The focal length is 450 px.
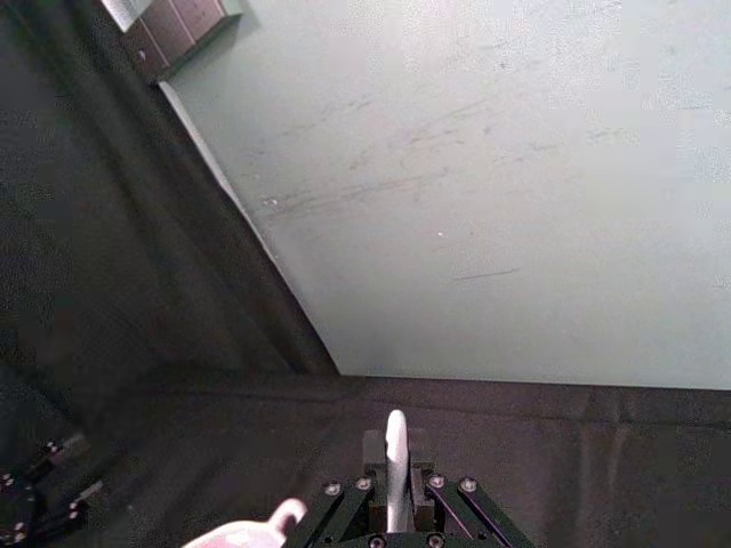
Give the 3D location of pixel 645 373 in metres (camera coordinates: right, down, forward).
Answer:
(0.454, 0.160, 0.720)

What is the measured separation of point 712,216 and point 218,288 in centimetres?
87.6

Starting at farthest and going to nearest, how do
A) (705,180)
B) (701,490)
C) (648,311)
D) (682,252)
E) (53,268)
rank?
(53,268)
(648,311)
(682,252)
(705,180)
(701,490)

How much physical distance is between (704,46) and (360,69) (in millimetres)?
418

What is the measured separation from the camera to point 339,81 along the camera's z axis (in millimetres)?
693

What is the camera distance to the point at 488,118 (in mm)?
617

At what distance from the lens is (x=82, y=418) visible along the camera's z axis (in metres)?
0.873

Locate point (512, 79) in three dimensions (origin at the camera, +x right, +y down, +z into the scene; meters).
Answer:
(0.190, -0.252, 0.575)

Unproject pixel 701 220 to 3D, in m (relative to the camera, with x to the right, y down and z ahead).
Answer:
(0.423, -0.068, 0.559)

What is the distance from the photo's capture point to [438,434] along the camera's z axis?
419 millimetres

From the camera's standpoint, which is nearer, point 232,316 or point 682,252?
point 682,252

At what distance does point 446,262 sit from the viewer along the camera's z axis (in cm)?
79.0

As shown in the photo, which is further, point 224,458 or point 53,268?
point 53,268

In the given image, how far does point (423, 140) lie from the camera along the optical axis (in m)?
0.682

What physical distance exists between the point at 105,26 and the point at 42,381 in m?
0.663

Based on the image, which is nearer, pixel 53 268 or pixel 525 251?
pixel 525 251

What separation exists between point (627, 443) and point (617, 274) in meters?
0.389

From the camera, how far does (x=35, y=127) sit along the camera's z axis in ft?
2.586

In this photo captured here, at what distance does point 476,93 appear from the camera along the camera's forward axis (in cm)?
60.6

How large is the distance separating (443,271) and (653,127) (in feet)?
1.249

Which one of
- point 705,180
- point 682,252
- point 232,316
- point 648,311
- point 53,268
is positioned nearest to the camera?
point 705,180

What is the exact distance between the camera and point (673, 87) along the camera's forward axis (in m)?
0.500

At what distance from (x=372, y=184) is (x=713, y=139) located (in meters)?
0.465
